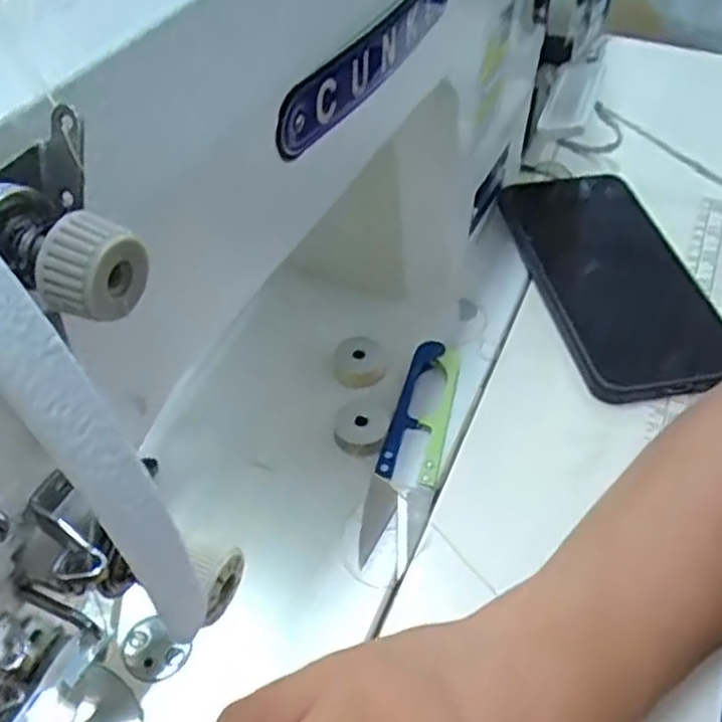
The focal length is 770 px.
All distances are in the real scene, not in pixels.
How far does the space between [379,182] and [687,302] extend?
171mm

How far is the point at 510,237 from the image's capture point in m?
0.44

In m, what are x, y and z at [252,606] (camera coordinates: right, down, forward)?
(-0.043, 0.098, 0.306)

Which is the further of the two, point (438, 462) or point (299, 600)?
point (438, 462)

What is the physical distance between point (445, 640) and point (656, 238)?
11.16 inches

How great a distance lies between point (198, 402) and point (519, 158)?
26.4 centimetres

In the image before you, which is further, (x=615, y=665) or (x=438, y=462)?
(x=438, y=462)

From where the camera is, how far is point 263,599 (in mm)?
307

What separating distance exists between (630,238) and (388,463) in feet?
0.66

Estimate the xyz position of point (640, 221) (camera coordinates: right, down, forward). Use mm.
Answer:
(160, -80, 439)

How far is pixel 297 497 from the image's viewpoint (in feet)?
1.09

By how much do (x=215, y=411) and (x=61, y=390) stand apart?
0.26 m

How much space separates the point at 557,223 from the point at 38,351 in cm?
38.8

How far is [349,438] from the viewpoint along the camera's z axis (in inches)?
13.42

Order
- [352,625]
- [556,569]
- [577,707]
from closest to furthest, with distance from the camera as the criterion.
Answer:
[577,707], [556,569], [352,625]

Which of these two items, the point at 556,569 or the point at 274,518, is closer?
the point at 556,569

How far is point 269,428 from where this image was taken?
13.78 inches

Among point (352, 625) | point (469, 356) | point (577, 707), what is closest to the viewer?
point (577, 707)

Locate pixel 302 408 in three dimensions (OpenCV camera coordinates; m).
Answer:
(-0.027, 0.022, 0.354)

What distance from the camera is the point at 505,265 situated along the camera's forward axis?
1.423ft

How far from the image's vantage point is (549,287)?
41.0cm

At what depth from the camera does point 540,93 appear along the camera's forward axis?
1.491ft

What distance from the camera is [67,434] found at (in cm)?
9.6
